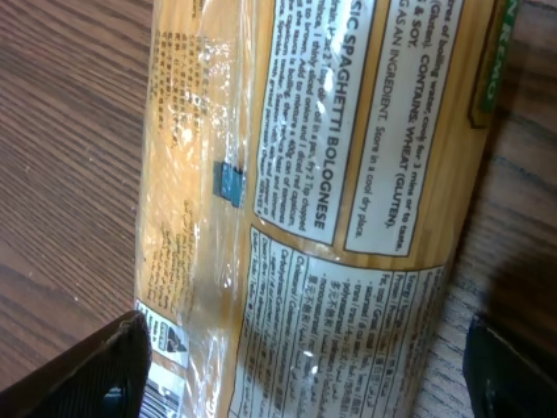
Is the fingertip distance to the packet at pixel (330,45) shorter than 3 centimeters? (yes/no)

no

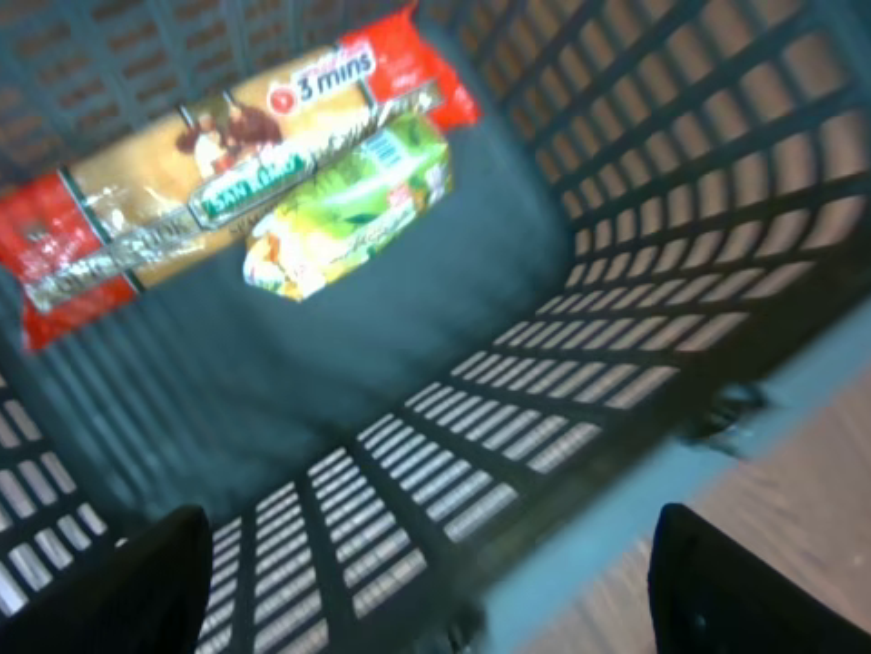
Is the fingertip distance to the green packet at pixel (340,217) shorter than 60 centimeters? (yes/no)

yes

